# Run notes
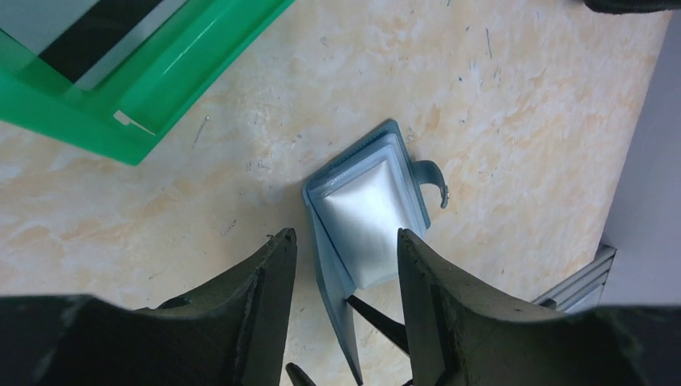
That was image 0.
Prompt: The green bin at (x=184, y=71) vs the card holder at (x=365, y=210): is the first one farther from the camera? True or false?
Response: False.

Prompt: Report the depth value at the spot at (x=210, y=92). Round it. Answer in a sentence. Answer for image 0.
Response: The estimated depth of the spot at (x=210, y=92) from the camera is 17 cm.

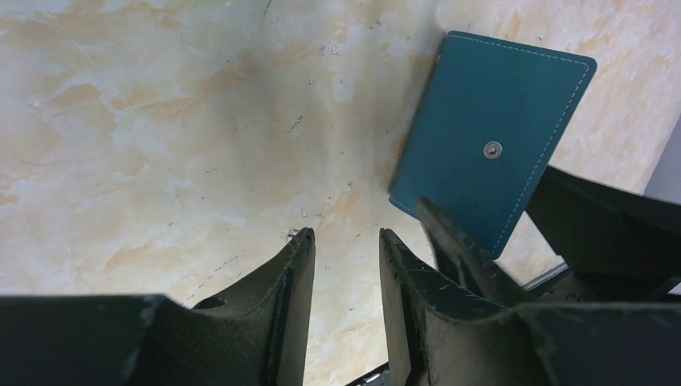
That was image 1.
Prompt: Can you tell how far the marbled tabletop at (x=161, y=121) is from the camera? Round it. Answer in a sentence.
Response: From the look of it, the marbled tabletop at (x=161, y=121) is 14 cm from the camera.

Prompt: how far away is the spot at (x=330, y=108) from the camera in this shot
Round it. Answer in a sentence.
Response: From the look of it, the spot at (x=330, y=108) is 18 cm from the camera.

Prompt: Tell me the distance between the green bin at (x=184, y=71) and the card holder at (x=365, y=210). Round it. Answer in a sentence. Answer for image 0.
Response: In the real scene, the green bin at (x=184, y=71) and the card holder at (x=365, y=210) are separated by 14 cm, point to point.

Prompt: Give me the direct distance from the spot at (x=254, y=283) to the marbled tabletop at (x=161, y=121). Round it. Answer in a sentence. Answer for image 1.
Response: The actual distance between the spot at (x=254, y=283) and the marbled tabletop at (x=161, y=121) is close to 9 cm.

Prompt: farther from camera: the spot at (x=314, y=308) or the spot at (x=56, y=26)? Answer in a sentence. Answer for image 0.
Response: Between the spot at (x=314, y=308) and the spot at (x=56, y=26), the more distant from the lens is the spot at (x=314, y=308).

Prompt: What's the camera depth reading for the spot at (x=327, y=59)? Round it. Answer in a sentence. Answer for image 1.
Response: From the look of it, the spot at (x=327, y=59) is 17 cm from the camera.

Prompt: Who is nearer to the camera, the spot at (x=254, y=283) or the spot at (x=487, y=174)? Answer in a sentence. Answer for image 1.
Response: When the spot at (x=254, y=283) and the spot at (x=487, y=174) are compared by distance to the camera, the closer is the spot at (x=254, y=283).

